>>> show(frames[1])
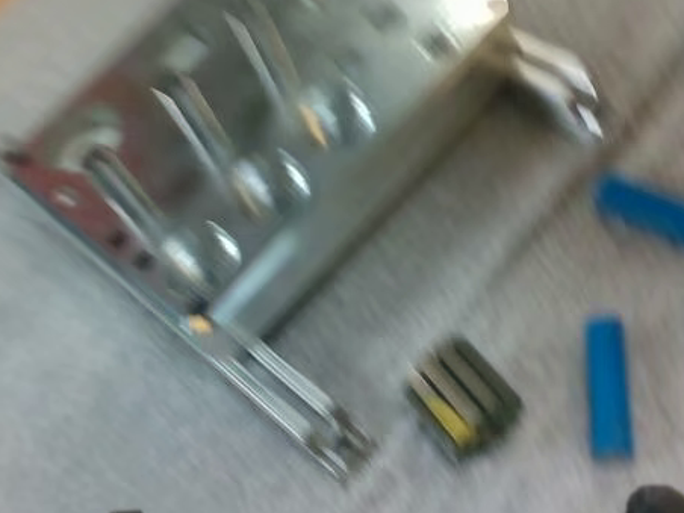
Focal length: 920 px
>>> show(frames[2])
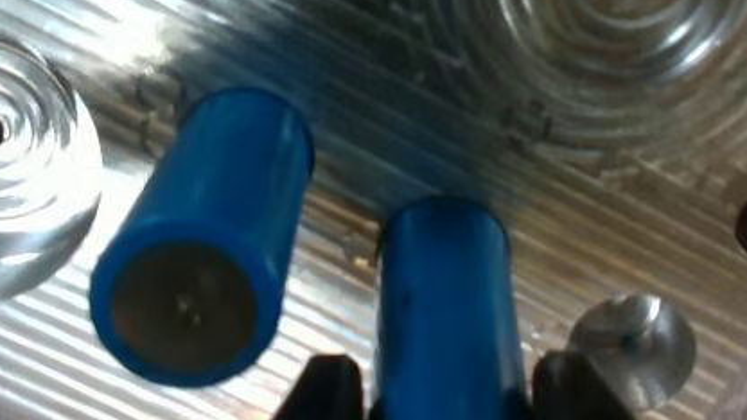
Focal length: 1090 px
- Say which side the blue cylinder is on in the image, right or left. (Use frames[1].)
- Right.
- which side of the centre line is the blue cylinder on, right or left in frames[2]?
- Left.
